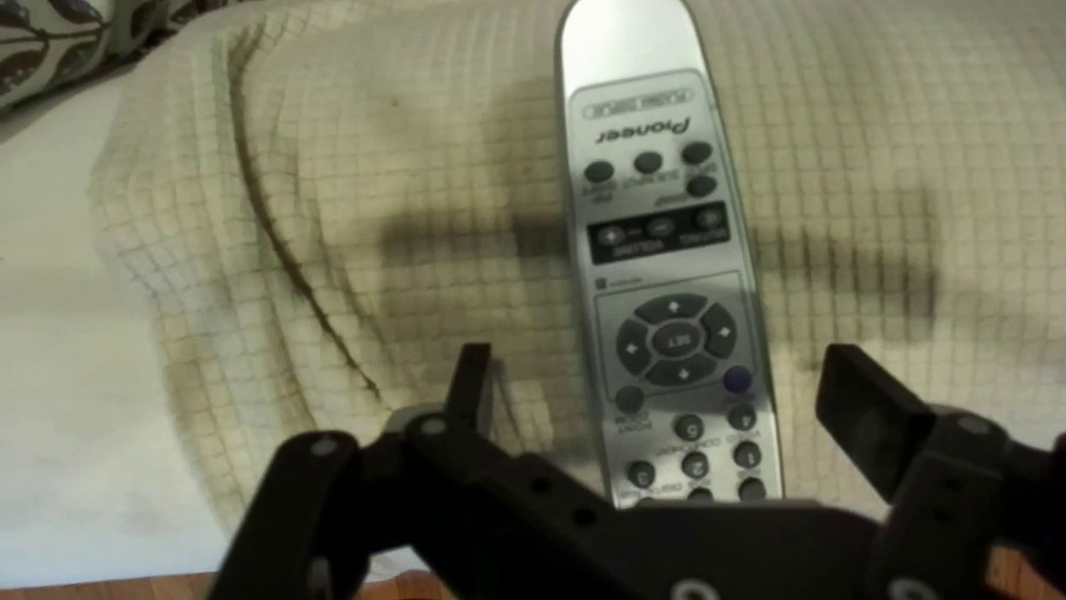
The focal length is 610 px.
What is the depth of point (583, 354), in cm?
15.8
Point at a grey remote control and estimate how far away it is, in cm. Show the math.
Pixel: (657, 274)
Edges: (574, 264), (746, 238)
Size in pixels = √((746 − 574)² + (264 − 238)²) = 174 px
Real size ≈ 4.3 cm
Distance from the camera = focal length × real size / size in pixels = 610 × 4.3 / 174 = 15.1 cm
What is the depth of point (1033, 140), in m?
0.18
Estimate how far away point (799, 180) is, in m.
0.17
